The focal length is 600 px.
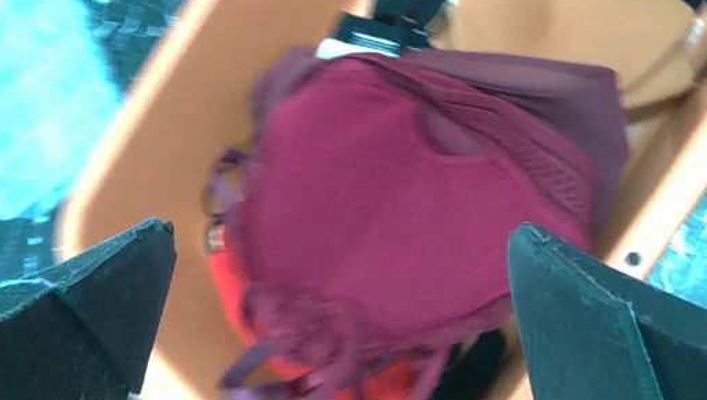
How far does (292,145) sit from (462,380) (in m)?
0.164

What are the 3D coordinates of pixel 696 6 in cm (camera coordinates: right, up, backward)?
(18.4, 10.4, -30.6)

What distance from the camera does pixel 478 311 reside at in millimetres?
259

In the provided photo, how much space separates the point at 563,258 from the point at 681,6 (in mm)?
270

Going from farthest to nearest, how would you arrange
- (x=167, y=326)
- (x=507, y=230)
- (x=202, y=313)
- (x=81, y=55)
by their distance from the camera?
(x=81, y=55) → (x=202, y=313) → (x=167, y=326) → (x=507, y=230)

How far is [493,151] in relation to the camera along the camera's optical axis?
10.34 inches

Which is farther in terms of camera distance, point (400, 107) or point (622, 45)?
point (622, 45)

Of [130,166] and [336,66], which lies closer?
[336,66]

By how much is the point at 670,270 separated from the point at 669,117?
84 mm

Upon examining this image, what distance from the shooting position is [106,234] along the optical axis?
36.9 cm

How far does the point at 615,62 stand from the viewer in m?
0.316

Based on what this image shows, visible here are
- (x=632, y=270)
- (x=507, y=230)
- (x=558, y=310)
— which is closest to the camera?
(x=558, y=310)

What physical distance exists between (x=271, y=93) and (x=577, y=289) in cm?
28.3

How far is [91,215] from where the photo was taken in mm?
359

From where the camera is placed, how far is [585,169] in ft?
0.801

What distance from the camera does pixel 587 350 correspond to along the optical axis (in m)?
0.097

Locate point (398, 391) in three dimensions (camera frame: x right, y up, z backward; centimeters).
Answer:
(2.3, -9.5, -30.2)

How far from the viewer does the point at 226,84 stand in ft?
1.235

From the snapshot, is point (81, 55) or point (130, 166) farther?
point (81, 55)

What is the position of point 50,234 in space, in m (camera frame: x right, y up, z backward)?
(-0.258, -0.029, -0.513)

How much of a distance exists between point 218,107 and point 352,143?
148mm

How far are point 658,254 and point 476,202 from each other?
7.6 centimetres

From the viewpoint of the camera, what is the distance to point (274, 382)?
317 mm
